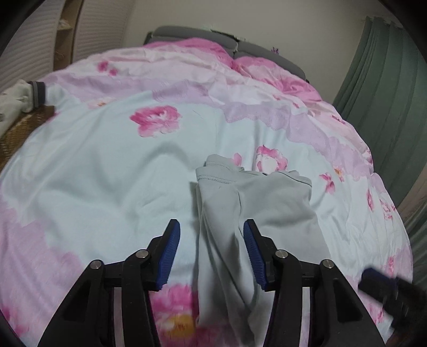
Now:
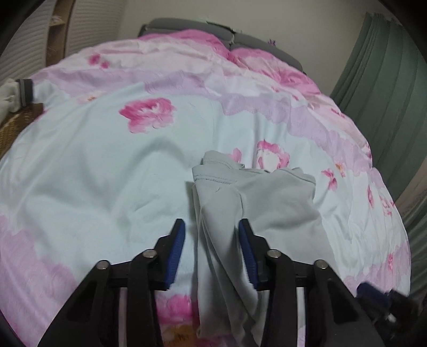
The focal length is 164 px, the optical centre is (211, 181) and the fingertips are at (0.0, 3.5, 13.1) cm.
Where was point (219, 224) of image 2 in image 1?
[220, 220]
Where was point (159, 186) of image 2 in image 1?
[166, 185]
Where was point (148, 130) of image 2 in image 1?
[156, 134]
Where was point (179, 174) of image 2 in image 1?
[184, 175]
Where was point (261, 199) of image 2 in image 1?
[259, 198]
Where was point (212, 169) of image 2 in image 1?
[214, 170]
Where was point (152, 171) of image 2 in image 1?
[159, 172]
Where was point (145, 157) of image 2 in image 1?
[153, 158]
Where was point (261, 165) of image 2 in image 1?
[260, 169]
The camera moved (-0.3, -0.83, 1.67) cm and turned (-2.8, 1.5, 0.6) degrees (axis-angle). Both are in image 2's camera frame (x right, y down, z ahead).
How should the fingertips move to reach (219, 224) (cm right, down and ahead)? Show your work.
In image 1: (220, 220)
Lens distortion: too large to triangulate
Estimated depth ≈ 12.1 cm
Right of the camera = (x − centre x) × depth ÷ focal length = (219 − 211) × 12.1 ÷ 164 = 0.6 cm
Down from the camera = (y − centre y) × depth ÷ focal length = (224 − 181) × 12.1 ÷ 164 = 3.2 cm
Offset = (right, down, depth) − fingertips = (0.6, 3.2, 12.1) − (0.0, 3.5, 13.1) = (0.6, -0.3, -1.0) cm
Between the fingers? yes
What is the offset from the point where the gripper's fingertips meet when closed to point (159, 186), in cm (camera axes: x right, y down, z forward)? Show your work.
In image 1: (166, 185)
Lens distortion: small
Without the rotation = (166, 185) rotated by (2.8, -1.5, -0.6) degrees = (161, 177)
Parallax in y = 177 − 186 = -9 px, too small to triangulate
Estimated depth ≈ 15.2 cm
Right of the camera ≈ -5.0 cm
Down from the camera ≈ 0.5 cm
Offset = (right, down, depth) − fingertips = (-5.0, 0.5, 15.2) − (0.0, 3.5, 13.1) = (-5.0, -3.0, 2.1) cm
Between the fingers? no
